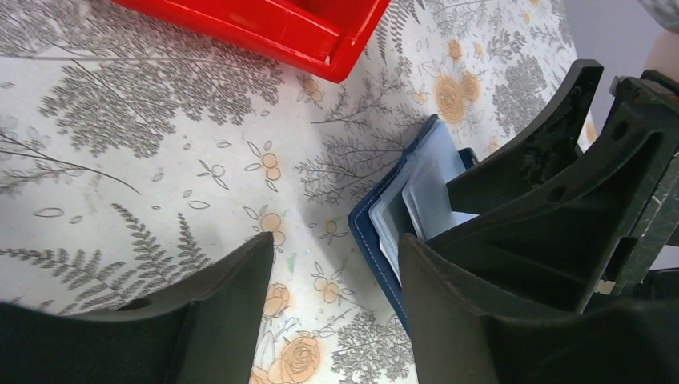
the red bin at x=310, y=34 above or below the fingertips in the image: Above
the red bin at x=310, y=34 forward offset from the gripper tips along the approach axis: 0.10m
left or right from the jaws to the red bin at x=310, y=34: Left
